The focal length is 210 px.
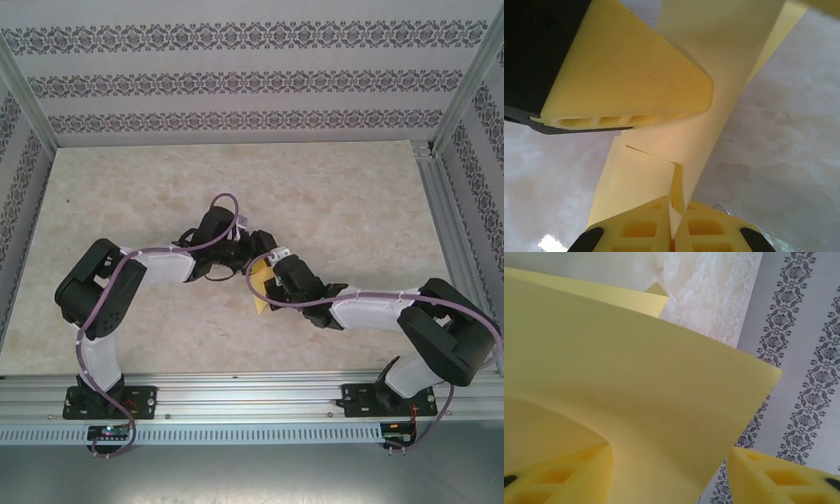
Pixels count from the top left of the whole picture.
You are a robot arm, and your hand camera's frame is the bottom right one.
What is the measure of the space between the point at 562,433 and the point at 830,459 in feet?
2.189

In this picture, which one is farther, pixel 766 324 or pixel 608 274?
pixel 766 324

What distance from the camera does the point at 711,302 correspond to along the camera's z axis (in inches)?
11.03

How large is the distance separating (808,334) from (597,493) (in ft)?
2.018

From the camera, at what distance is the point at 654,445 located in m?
0.088

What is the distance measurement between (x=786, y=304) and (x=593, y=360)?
0.609 meters

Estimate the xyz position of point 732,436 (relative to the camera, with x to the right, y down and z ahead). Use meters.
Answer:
(0.024, 0.023, 0.083)

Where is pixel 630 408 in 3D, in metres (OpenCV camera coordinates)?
(-0.016, 0.012, 0.080)

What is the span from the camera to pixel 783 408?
573mm

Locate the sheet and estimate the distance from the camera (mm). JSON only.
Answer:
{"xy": [635, 367], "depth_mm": 74}

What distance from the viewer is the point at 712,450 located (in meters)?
0.087

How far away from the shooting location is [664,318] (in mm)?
193

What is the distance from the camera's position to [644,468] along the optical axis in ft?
0.309

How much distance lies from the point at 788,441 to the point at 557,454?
0.629m

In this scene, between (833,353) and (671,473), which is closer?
(671,473)

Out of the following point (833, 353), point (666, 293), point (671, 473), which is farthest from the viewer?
point (833, 353)

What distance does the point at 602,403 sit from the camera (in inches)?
3.12

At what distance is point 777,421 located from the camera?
1.910 ft
